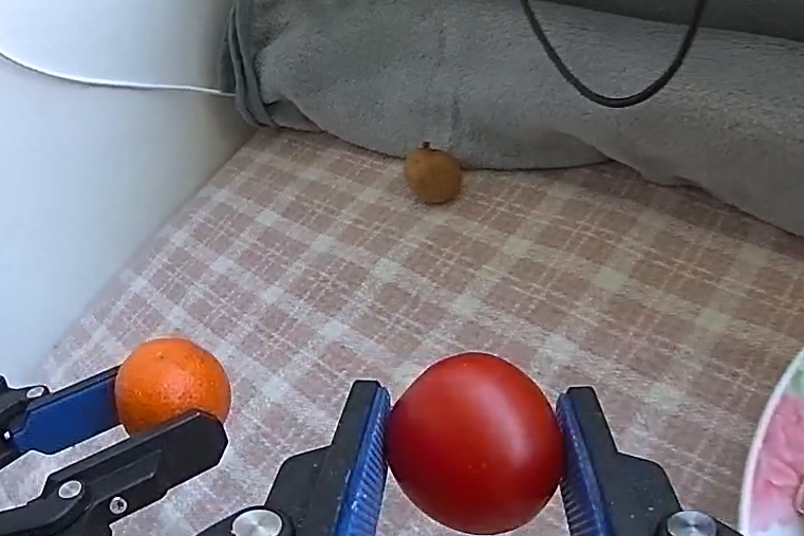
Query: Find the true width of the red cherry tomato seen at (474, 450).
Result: about 3.1 centimeters
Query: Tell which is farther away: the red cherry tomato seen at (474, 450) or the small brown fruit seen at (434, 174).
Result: the small brown fruit
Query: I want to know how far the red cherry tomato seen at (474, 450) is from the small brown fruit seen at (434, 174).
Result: about 22.9 centimeters
